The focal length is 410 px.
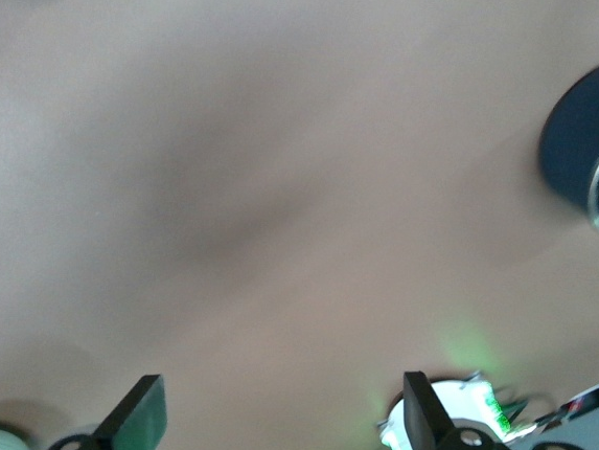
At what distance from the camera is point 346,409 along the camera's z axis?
61.6 centimetres

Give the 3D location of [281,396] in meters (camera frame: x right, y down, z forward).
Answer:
(-0.026, 0.247, 0.581)

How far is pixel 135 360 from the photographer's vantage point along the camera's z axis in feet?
1.668

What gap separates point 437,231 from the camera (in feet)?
1.499

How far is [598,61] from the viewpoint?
375 millimetres

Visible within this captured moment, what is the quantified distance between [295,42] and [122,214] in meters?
0.231

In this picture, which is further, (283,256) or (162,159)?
(283,256)

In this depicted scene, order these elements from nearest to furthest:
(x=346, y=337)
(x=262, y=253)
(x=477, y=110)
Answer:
(x=477, y=110), (x=262, y=253), (x=346, y=337)

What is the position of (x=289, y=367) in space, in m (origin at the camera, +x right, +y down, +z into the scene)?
(-0.014, 0.195, 0.549)

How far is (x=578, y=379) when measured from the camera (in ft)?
2.140

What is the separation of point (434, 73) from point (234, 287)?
0.305m

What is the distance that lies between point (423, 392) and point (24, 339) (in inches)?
19.78

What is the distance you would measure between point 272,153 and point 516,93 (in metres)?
0.243

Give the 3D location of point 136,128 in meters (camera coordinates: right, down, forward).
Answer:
(-0.144, -0.086, 0.363)

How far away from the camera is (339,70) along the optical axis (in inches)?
13.97

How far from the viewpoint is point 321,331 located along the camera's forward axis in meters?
0.519

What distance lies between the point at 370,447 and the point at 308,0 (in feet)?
2.223

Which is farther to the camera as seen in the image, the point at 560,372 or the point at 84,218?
the point at 560,372

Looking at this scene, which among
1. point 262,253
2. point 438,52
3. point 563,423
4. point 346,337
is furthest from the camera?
point 563,423

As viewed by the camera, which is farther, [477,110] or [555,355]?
[555,355]

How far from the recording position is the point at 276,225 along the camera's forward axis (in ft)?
1.405

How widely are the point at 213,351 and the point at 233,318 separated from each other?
0.061m

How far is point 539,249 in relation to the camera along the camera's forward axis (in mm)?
491
